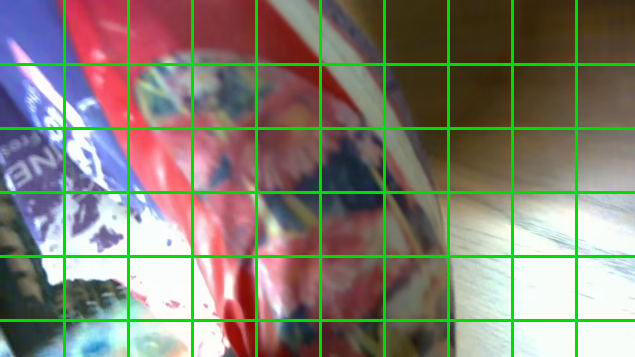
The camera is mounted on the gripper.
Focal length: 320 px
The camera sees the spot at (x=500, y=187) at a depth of 0.141 metres.
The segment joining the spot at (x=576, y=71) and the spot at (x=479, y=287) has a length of 0.107 metres.
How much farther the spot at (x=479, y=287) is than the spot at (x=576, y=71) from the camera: 0.055 metres.
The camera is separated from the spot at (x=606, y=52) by 0.102 metres.
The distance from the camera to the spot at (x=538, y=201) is 0.130 metres.
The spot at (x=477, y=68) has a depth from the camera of 0.134 metres.
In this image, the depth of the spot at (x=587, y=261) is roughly 0.123 metres.
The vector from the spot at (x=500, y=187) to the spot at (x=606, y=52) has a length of 0.060 metres.
